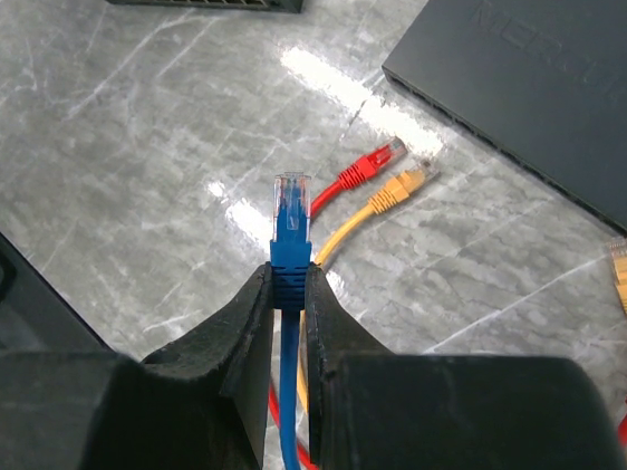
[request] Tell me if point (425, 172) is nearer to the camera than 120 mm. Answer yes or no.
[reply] no
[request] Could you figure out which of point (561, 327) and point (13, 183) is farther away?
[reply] point (13, 183)
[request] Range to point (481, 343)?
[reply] roughly 251 mm
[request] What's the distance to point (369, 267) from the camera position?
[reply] roughly 269 mm
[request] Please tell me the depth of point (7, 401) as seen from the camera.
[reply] roughly 32 mm
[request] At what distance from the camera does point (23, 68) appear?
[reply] roughly 355 mm
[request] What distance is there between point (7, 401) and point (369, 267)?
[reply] roughly 244 mm
